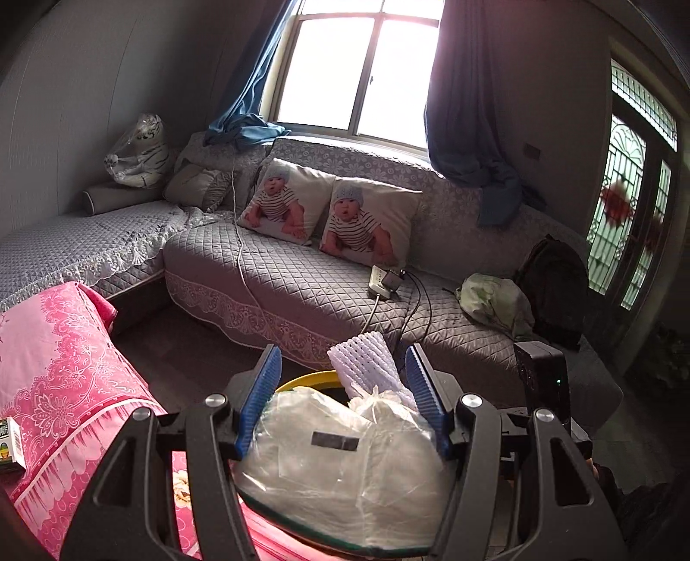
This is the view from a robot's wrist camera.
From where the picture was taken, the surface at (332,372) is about 0.38 metres away.
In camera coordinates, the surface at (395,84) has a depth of 1.43 metres.
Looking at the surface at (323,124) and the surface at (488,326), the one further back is the surface at (323,124).
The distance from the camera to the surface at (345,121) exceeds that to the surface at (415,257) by 0.42 metres.
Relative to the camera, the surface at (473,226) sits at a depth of 1.13 metres.
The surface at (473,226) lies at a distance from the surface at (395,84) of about 1.15 metres.
